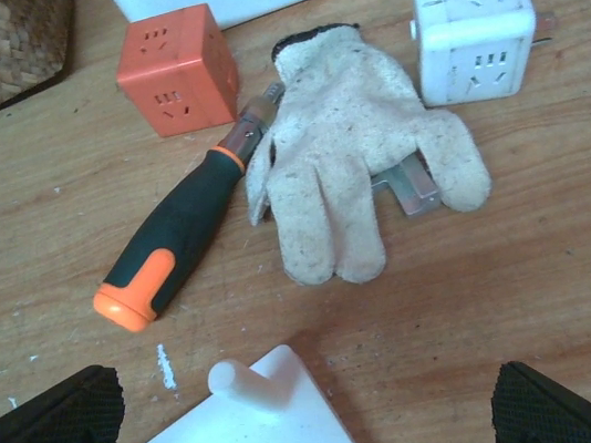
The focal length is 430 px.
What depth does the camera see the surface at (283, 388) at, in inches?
The surface at (283, 388) sits about 7.8 inches away.
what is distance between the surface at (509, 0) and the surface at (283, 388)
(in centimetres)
It comes to 22.8 centimetres.
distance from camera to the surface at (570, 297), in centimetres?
About 20.0 centimetres from the camera.
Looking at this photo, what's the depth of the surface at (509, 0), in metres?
Depth: 0.225 metres.
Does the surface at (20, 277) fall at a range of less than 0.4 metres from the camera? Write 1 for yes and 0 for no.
1
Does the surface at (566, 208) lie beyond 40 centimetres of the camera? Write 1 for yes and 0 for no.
0
